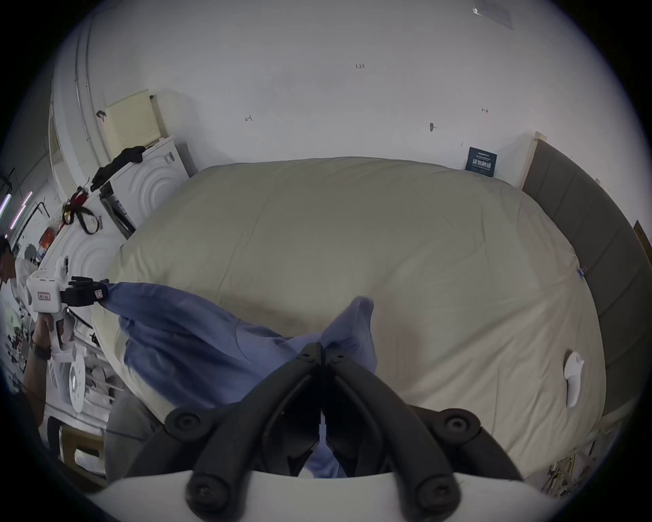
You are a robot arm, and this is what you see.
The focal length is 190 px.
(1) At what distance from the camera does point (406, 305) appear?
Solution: Around 13.1 inches.
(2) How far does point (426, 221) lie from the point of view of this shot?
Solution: Depth: 18.9 inches.
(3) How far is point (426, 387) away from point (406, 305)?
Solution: The distance is about 6.0 inches.
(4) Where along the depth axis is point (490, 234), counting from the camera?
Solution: Estimated at 16.5 inches.
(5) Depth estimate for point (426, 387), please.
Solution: Estimated at 9.3 inches.
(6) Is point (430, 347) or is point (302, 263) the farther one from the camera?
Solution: It's point (302, 263).
